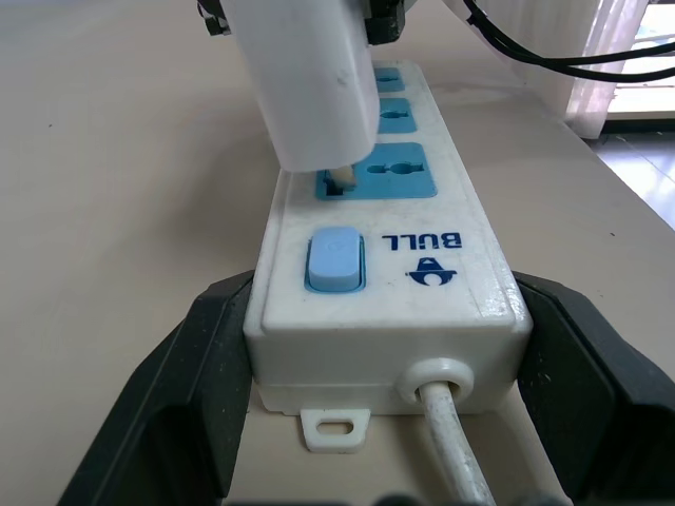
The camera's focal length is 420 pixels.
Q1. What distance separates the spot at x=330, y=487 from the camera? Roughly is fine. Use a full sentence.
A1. The spot at x=330, y=487 is at a depth of 0.09 m.

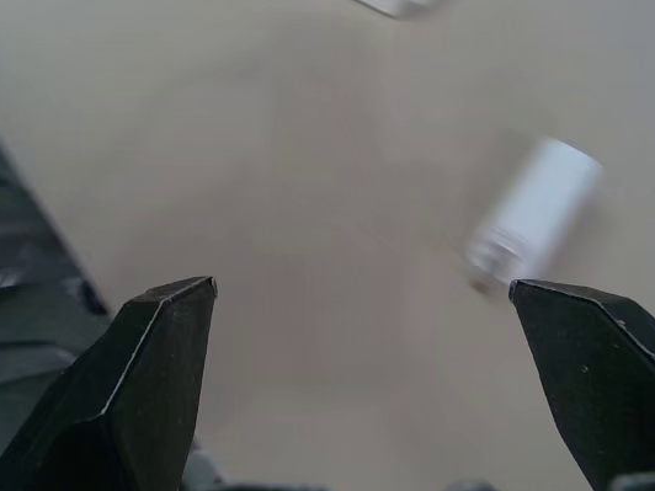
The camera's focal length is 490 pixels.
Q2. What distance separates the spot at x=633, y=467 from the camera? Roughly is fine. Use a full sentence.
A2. The spot at x=633, y=467 is at a depth of 0.07 m.

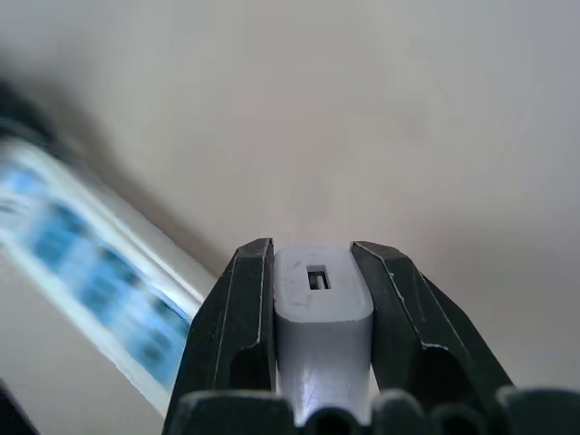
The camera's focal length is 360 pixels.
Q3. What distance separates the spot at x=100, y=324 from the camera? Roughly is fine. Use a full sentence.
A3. The spot at x=100, y=324 is at a depth of 0.19 m.

